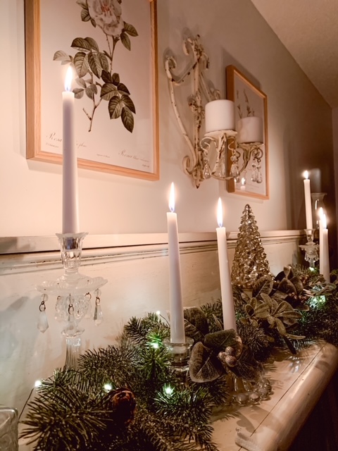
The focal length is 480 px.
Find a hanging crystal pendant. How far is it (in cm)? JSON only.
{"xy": [43, 315], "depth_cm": 77.3}
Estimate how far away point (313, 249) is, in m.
1.774
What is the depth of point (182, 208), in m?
1.278
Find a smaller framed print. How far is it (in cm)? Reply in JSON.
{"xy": [248, 137], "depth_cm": 150.7}
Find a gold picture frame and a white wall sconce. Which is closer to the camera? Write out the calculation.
Gold picture frame: at (243, 108), depth ≈ 165.2 cm
White wall sconce: at (217, 127), depth ≈ 130.0 cm
Depths: 130.0 < 165.2
Closer to the camera: white wall sconce
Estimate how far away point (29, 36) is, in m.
0.886
